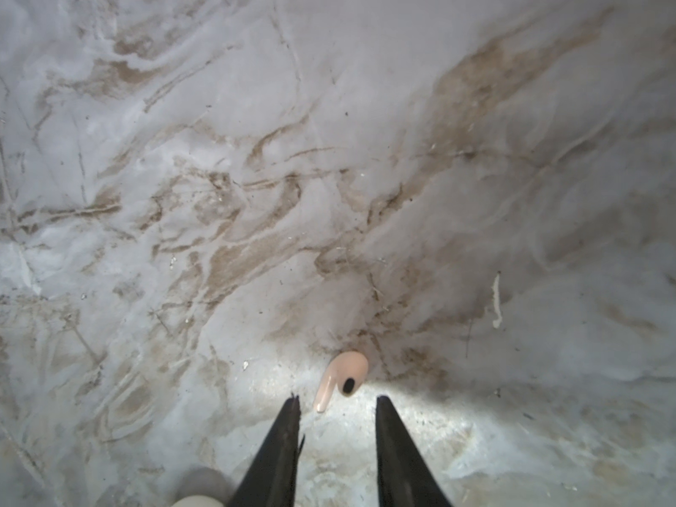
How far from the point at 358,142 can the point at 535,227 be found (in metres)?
0.071

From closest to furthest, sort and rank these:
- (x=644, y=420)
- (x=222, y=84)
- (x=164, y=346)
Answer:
(x=644, y=420) → (x=222, y=84) → (x=164, y=346)

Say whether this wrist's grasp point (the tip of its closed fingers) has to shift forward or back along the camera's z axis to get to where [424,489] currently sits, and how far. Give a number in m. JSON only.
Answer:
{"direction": "back", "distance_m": 0.035}

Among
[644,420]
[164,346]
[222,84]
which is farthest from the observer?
[164,346]

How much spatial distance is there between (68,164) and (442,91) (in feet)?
0.626

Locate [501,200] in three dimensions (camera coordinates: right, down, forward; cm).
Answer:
(5.9, -1.8, 10.2)

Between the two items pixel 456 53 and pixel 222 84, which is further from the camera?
pixel 222 84

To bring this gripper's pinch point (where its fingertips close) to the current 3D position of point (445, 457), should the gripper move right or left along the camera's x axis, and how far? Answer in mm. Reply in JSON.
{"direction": "right", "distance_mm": 44}

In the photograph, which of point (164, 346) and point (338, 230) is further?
point (164, 346)

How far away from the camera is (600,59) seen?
0.300ft

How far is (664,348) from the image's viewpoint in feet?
0.307

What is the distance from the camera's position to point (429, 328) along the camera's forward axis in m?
0.112

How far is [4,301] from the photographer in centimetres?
17.5

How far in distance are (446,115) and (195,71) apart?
0.368 feet

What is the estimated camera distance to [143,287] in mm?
146

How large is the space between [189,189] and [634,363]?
0.609ft

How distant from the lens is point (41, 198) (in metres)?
0.160

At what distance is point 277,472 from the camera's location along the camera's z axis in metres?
0.064

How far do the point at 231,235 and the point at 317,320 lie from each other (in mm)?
54

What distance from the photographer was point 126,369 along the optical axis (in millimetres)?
154

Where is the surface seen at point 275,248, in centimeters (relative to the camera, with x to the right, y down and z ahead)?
(-2.8, -0.2, 12.6)

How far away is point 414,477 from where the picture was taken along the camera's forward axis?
2.47 inches

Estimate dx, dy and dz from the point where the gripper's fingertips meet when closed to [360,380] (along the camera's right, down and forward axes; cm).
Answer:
(1.0, -0.2, 2.0)

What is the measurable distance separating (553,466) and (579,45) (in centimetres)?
13.7

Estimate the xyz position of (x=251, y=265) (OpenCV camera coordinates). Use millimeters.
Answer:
(-40, 5, 130)

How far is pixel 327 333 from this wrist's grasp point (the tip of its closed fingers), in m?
0.033

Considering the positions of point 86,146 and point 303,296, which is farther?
point 86,146
